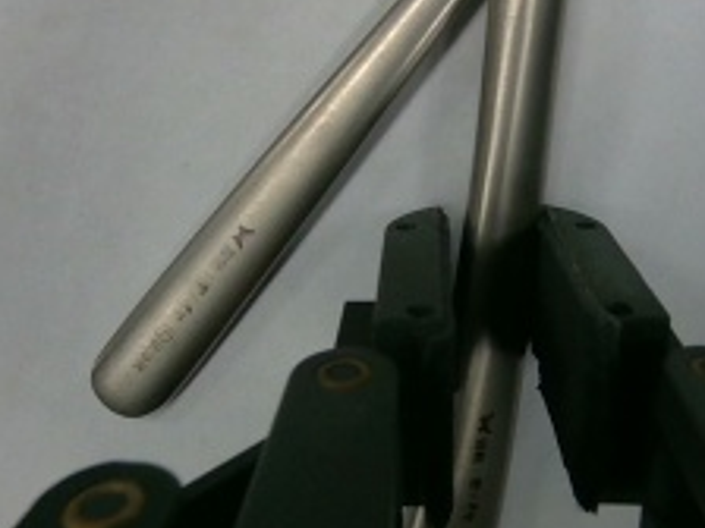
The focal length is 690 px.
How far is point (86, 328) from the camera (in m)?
0.111
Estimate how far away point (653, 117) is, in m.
0.107
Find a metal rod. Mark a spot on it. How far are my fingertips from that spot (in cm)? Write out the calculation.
Where the fingertips would meet: at (492, 262), depth ≈ 11.4 cm
Metal rod: at (190, 306), depth ≈ 10.9 cm
Ahead = object depth − fingertip depth = 10.9 − 11.4 = -0.5 cm
Right of the fingertips ≈ -4.9 cm
Down from the fingertips ≈ 0.7 cm
Distance = √(ahead² + right² + down²) = √((-0.5)² + (-4.9)² + 0.7²) = 5.0 cm
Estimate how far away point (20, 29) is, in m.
0.104
